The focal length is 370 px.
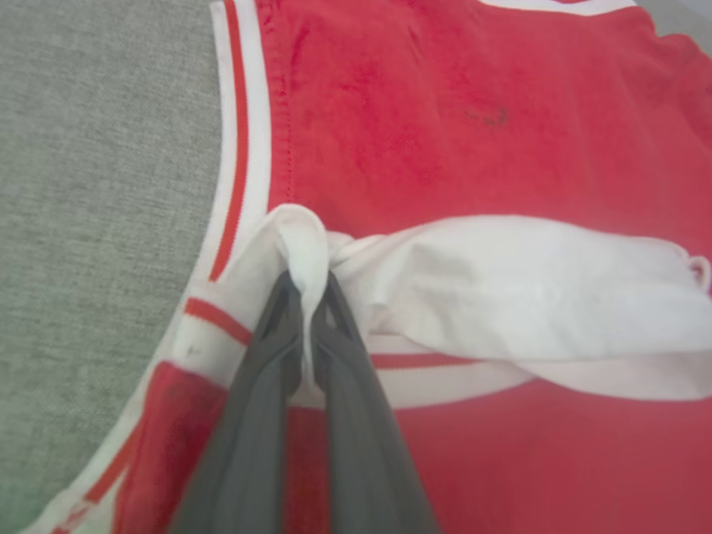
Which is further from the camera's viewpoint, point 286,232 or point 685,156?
point 685,156

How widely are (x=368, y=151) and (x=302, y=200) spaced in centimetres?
3.1

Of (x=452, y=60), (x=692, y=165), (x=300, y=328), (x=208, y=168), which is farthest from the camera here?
(x=692, y=165)

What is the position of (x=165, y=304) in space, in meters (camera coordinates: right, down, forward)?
(-0.050, 0.010, 0.094)

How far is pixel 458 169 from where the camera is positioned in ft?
0.437

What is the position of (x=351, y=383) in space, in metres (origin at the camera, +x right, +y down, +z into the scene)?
(-0.001, 0.021, 0.069)

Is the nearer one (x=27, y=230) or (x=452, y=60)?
(x=27, y=230)

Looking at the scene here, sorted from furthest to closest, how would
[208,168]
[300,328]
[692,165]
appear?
[692,165], [208,168], [300,328]

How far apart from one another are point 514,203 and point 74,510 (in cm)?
15.4

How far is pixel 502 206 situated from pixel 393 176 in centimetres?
4.2

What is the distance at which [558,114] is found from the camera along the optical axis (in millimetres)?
155

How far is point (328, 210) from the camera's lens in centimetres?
11.0

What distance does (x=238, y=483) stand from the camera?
0.053m

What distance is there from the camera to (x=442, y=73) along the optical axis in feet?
0.476

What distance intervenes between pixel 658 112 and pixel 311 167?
0.178 metres

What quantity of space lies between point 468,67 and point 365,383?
0.447 feet

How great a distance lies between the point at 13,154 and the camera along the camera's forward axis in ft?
0.296

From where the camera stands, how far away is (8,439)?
0.076 metres

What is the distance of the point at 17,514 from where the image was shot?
74 mm

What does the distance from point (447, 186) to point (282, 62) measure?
0.231ft

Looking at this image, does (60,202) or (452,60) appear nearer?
(60,202)

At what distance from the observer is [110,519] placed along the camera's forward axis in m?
0.078

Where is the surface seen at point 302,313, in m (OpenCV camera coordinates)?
(-0.012, 0.011, 0.086)
